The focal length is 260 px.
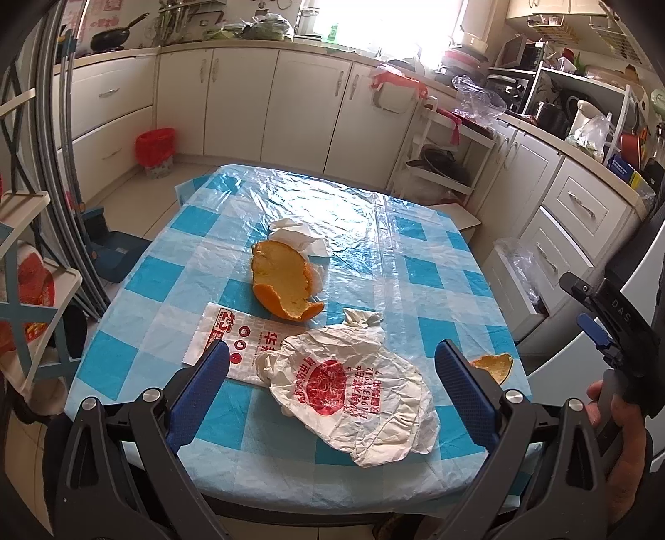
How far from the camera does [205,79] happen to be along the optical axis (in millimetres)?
948

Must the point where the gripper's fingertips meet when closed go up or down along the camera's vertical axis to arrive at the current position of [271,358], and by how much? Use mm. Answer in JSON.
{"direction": "down", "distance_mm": 30}

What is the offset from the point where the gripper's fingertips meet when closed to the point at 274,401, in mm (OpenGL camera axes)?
(-44, -69, -52)

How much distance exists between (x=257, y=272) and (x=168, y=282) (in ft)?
0.328

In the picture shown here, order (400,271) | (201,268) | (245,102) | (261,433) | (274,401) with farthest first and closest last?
(245,102) > (400,271) > (201,268) > (274,401) > (261,433)

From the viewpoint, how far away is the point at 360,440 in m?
0.160

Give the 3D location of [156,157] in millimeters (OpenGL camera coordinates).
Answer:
(-921, 598, -1033)

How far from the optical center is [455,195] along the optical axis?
1130 mm

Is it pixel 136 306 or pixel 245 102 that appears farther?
pixel 245 102

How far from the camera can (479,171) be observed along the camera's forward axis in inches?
40.79

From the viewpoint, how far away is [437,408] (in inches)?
7.96

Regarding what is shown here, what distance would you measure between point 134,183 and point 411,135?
1518 mm

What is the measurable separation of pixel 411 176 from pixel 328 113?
52.5 cm

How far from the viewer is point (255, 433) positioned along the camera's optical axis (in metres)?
0.157

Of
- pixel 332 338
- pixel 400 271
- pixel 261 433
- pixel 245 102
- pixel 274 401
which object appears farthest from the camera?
pixel 245 102

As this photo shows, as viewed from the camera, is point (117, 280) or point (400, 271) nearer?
point (400, 271)

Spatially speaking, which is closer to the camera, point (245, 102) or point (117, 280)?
point (117, 280)

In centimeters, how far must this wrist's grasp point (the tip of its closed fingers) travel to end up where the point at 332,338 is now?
9.0

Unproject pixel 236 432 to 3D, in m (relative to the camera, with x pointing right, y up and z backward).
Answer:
(-0.070, -0.121, -0.154)

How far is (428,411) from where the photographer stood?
0.595ft

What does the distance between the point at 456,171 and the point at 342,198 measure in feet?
3.168

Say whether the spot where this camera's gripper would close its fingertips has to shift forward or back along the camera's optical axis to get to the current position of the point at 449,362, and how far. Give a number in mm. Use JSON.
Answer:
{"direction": "back", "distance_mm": 36}

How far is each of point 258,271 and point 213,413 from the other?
0.153 m

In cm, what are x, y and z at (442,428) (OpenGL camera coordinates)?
(10.3, -14.6, -18.6)

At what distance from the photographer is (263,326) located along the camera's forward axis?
228 millimetres

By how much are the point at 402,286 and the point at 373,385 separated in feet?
0.488

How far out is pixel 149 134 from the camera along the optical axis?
1013 mm
